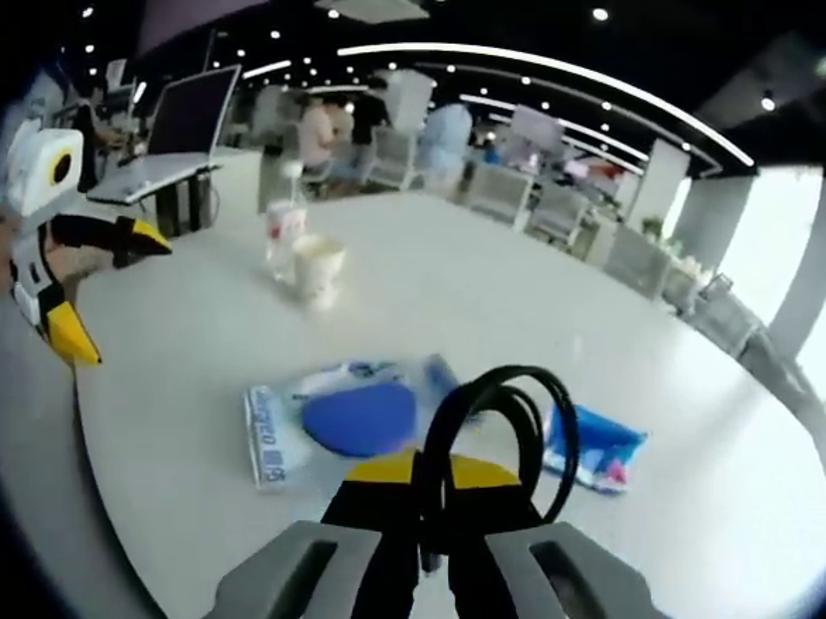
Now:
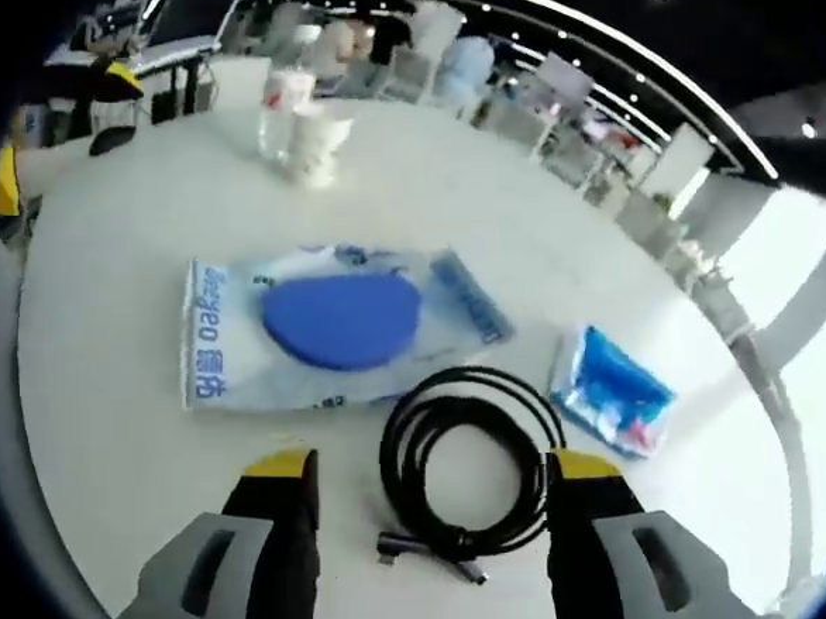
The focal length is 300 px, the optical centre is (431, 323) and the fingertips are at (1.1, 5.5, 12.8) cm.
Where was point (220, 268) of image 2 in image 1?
[264, 390]
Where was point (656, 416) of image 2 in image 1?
[631, 456]
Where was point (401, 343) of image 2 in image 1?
[405, 435]
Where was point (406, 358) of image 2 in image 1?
[410, 446]
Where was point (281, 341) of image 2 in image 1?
[319, 440]
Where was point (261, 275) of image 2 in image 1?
[297, 394]
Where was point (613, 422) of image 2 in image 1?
[590, 467]
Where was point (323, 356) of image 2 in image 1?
[350, 448]
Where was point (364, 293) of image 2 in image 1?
[374, 400]
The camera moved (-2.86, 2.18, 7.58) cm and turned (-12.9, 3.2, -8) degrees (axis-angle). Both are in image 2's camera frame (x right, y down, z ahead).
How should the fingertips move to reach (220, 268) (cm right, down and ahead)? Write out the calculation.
Match in image 1: (264, 390)
Lens distortion: too large to triangulate
Depth by eye ≈ 16.3 cm
Right of the camera ≈ -14.1 cm
Down from the camera ≈ -3.7 cm
Offset = (right, down, depth) - fingertips = (-14.1, -3.7, 16.3) - (1.1, 5.5, 12.8) = (-15.2, -9.2, 3.5) cm
Between the fingers? no
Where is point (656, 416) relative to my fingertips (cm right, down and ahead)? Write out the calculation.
Match in image 1: (631, 456)
Lens distortion: too large to triangulate
Depth by eye ≈ 22.2 cm
Right of the camera ≈ 22.0 cm
Down from the camera ≈ 9.2 cm
Offset = (right, down, depth) - fingertips = (22.0, 9.2, 22.2) - (1.1, 5.5, 12.8) = (20.9, 3.7, 9.4) cm
Between the fingers? no
